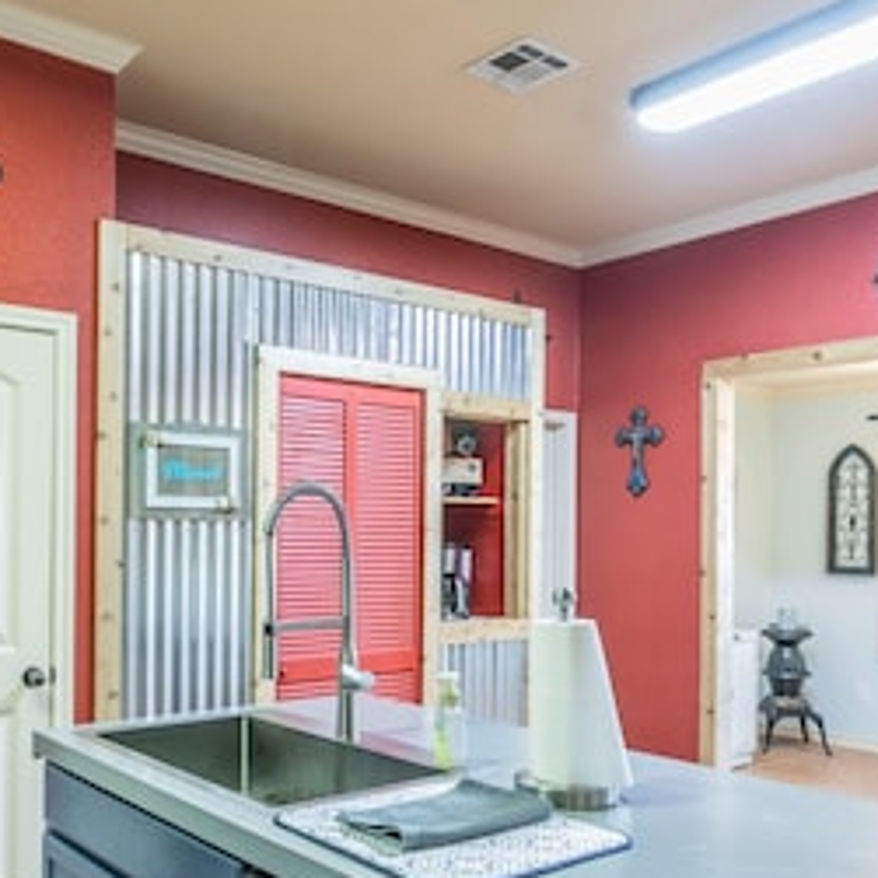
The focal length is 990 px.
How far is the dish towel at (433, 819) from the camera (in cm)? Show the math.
Edges: (358, 832), (538, 794)
Physical size ~ 29.0 cm
Size in the image = sqrt((538 - 358)**2 + (832 - 794)**2) = 184 px
Depth = focal length * physical size / size in the image = 990 * 29.0 / 184 = 156.0 cm
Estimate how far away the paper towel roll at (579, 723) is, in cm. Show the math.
Edges: (579, 617), (579, 806)
Physical size ~ 32.4 cm
Size in the image = 806 - 617 = 189 px
Depth = focal length * physical size / size in the image = 990 * 32.4 / 189 = 169.7 cm
